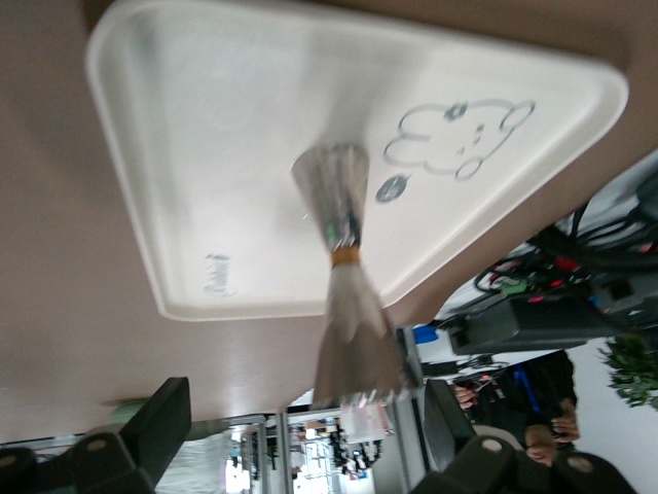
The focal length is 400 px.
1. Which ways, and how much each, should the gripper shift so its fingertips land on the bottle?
right by 0.6 in, up by 1.9 in and forward by 0.8 in
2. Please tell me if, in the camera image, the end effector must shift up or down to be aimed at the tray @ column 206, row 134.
up
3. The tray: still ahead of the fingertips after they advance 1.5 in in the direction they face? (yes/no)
no
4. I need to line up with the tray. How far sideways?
left by 1.8 in
